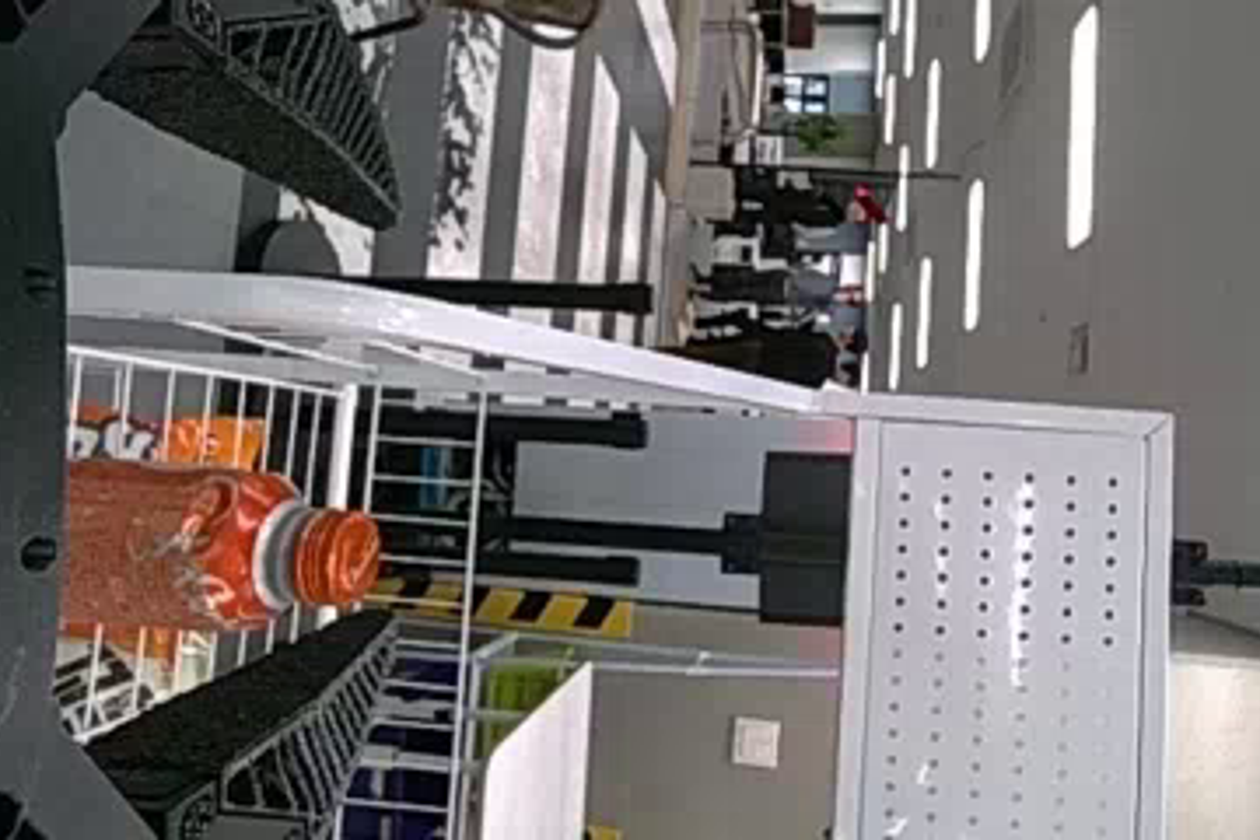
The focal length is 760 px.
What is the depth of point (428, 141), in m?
2.51
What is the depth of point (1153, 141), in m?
3.46
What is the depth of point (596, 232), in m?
4.55
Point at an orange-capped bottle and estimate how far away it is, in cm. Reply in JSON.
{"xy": [201, 551], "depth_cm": 27.4}
